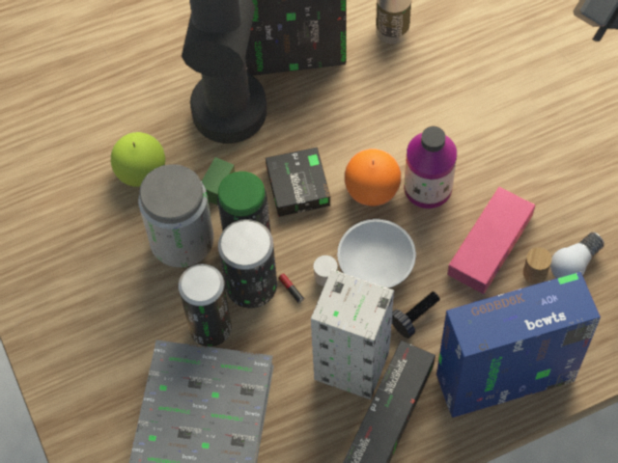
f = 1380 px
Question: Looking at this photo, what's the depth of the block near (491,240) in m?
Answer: approx. 1.74m

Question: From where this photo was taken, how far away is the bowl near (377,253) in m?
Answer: approx. 1.76m

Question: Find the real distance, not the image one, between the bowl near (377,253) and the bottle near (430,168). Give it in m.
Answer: approx. 0.13m

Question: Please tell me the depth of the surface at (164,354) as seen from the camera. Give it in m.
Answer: approx. 1.67m

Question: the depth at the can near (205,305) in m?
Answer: approx. 1.60m

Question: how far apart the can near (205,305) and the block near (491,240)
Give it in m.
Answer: approx. 0.38m

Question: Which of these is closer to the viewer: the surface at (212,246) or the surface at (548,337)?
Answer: the surface at (548,337)

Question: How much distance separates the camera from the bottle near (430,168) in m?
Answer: approx. 1.71m

